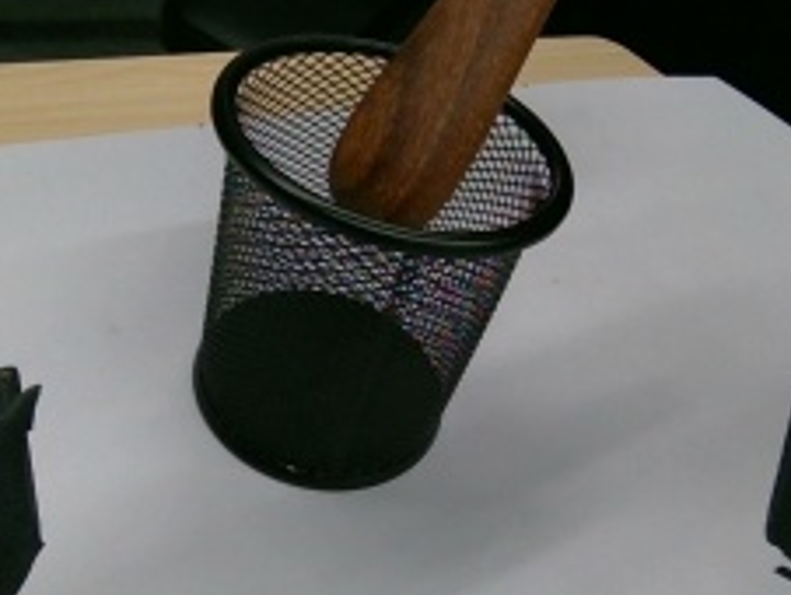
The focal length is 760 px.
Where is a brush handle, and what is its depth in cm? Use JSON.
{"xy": [421, 117], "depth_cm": 16.7}
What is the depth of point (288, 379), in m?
0.202
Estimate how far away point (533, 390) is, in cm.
28.0
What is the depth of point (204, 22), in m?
0.889
